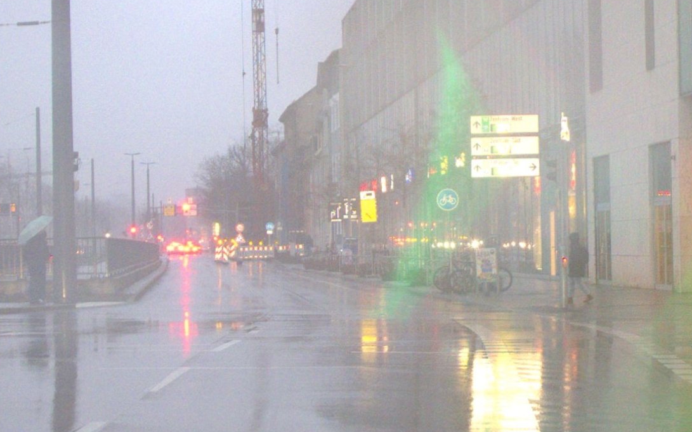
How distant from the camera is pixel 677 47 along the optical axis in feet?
173

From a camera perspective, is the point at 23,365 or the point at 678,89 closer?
the point at 23,365

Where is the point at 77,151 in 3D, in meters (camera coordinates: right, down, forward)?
(-5.58, -1.34, 45.10)

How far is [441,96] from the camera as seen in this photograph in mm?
56463

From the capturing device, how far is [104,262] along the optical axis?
52.3 meters

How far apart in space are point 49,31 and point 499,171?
1973 cm

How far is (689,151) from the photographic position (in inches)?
2013

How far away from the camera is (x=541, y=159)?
5631 cm

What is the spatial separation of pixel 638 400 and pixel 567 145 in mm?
6768

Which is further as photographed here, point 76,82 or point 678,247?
point 678,247

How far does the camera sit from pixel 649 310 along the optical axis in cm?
5599

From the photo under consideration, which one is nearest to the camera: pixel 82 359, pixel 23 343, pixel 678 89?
pixel 23 343

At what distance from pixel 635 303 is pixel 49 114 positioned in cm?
2149

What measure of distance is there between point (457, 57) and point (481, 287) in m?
5.96

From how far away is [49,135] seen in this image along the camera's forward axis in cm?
3928

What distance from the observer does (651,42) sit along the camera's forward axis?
55.7 meters

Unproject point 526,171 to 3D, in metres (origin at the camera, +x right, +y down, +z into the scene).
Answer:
(4.67, -1.13, 56.26)

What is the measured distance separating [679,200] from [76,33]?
1811 centimetres

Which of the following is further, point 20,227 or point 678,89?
point 678,89

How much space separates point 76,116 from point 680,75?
15.4 m

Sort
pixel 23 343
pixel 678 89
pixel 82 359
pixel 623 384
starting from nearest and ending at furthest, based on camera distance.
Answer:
pixel 23 343, pixel 82 359, pixel 678 89, pixel 623 384

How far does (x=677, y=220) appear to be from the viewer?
53847 mm

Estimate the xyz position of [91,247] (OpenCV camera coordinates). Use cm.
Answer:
(-531, 65, 4514)
